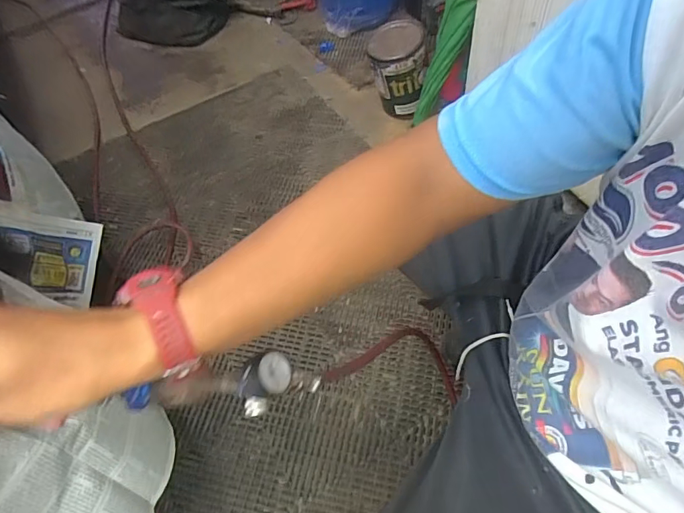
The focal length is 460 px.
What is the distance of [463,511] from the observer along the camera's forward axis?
0.460 m

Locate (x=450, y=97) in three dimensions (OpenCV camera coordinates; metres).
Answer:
(0.299, -0.435, 1.259)

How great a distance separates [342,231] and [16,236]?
1.977ft

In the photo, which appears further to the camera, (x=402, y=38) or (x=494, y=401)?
(x=402, y=38)

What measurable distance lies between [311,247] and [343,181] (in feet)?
0.171

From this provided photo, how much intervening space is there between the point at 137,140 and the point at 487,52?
1043mm

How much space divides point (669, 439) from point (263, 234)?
303 mm

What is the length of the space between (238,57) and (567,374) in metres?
1.564

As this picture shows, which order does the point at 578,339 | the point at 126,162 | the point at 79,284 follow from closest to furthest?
1. the point at 578,339
2. the point at 79,284
3. the point at 126,162

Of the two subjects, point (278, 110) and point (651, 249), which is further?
point (278, 110)

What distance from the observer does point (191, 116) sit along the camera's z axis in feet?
4.862

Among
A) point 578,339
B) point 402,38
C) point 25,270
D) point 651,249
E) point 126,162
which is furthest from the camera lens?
point 126,162

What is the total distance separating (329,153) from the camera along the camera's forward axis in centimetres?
131.5

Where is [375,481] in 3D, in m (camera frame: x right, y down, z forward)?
(0.060, 0.405, 0.806)

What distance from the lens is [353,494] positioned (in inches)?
31.41

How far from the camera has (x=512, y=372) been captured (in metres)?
0.512

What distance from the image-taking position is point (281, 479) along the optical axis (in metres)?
0.827

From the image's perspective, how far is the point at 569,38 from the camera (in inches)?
10.25

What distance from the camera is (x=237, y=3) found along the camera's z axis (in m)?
1.770

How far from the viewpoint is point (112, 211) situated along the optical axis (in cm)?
123.3

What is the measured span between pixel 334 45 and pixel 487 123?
1.466m

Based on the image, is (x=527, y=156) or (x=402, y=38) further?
(x=402, y=38)

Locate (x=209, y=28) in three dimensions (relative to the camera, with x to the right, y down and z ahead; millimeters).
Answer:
(-484, -836, 1705)
